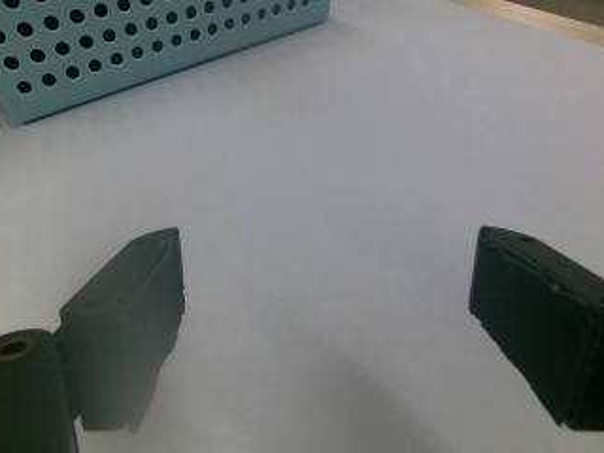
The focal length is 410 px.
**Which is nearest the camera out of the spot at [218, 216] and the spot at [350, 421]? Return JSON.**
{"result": "spot at [350, 421]"}

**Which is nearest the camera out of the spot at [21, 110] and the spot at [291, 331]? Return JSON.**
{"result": "spot at [291, 331]"}

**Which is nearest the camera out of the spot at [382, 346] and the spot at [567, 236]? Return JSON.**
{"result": "spot at [382, 346]"}

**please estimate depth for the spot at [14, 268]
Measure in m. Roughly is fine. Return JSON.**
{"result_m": 0.18}

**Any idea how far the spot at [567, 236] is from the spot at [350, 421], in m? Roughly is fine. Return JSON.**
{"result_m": 0.13}

